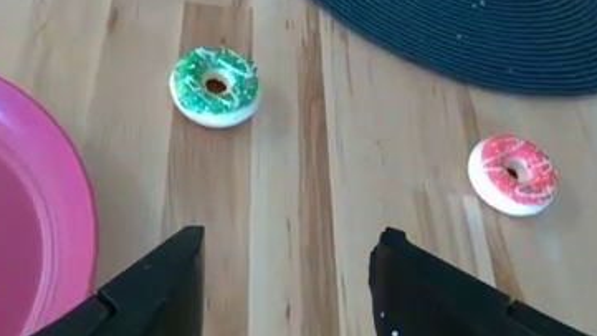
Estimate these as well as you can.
Question: Depth to the spot at (65, 235), please. I need it in inches.
Answer: 9.1 inches

Question: What's the distance to the spot at (181, 255) from the camera position (inches)?
Answer: 3.5 inches

Question: Is the separation between the spot at (526, 290) and the camera under 22 inches?
Answer: yes

Question: Please give distance of the spot at (415, 237) from the spot at (479, 10). I need it in inches.
Answer: 7.7 inches

Question: Depth estimate for the spot at (415, 237), please. I need it in inches.
Answer: 11.6 inches

Question: depth of the spot at (479, 10)
I need it in inches.
Answer: 15.6 inches

Question: How far away from the viewer does the spot at (355, 7) sit (inches)?
Answer: 14.4 inches

